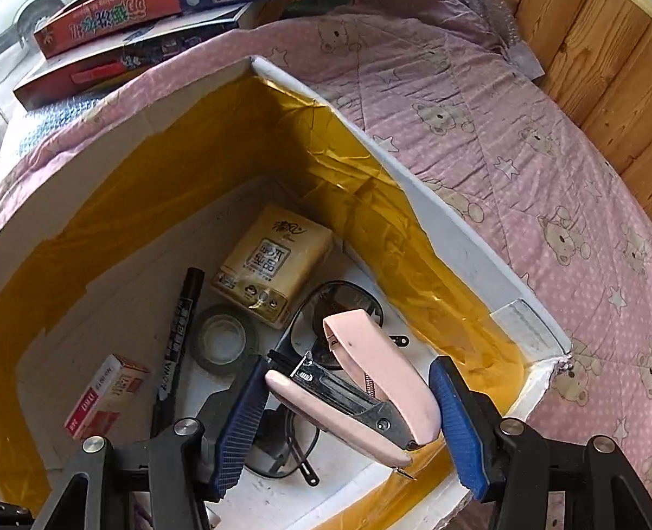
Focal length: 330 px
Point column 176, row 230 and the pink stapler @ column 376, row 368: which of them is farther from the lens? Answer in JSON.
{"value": "point column 176, row 230"}
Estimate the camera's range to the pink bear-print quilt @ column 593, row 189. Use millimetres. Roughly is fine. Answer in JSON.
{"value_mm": 288}
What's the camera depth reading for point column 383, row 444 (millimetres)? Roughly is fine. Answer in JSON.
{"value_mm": 90}
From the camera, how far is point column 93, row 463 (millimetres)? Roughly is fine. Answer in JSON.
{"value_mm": 56}
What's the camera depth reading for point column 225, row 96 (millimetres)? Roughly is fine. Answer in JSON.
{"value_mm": 176}
